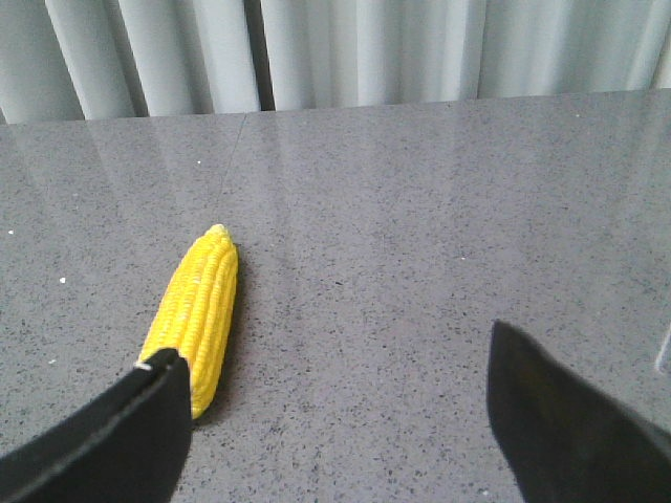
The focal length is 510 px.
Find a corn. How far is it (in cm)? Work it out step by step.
Position in the image: (192, 322)
Opposite edges: (159, 305), (229, 329)
Size in the image = √((229 − 159)² + (329 − 305)²) = 74 px
Physical size ≈ 4.7 cm
Distance from the camera = focal length × physical size ÷ size in the image = 510 × 4.7 ÷ 74 = 32.4 cm
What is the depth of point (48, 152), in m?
0.634
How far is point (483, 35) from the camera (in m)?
0.660
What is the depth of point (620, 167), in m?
0.530
